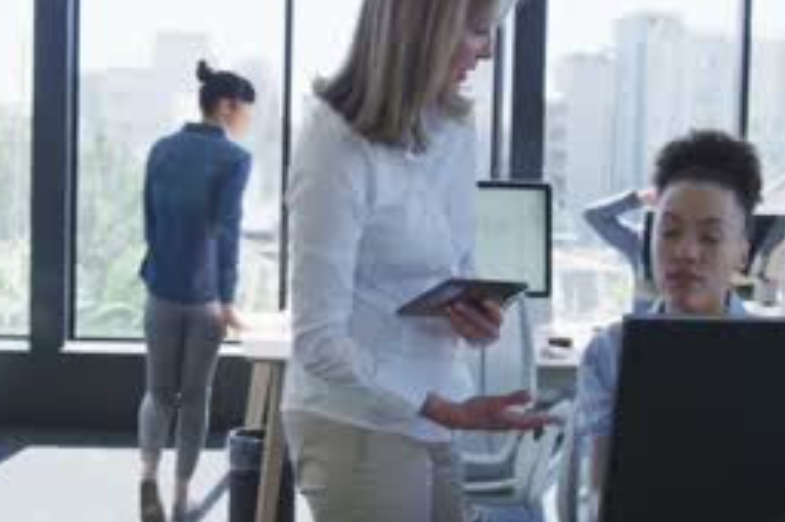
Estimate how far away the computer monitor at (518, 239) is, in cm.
407.8
